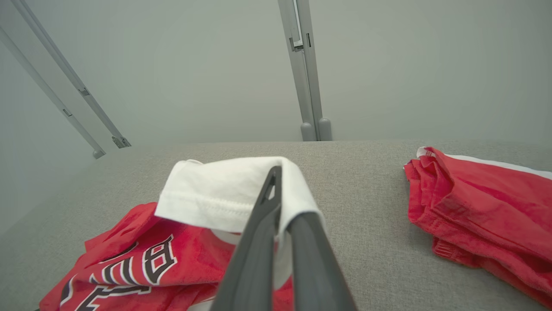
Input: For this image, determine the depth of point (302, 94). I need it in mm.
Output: The camera is 643 millimeters from point (302, 94).
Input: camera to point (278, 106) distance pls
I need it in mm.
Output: The camera is 687 millimeters from point (278, 106).
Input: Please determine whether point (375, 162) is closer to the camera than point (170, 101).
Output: yes
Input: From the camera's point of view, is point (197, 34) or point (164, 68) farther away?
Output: I'd go with point (164, 68).
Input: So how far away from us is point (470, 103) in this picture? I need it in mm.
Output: About 530 millimeters.
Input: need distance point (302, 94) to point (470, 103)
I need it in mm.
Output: It comes to 441 millimeters.
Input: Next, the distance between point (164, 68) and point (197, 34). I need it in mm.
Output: ~194 millimeters
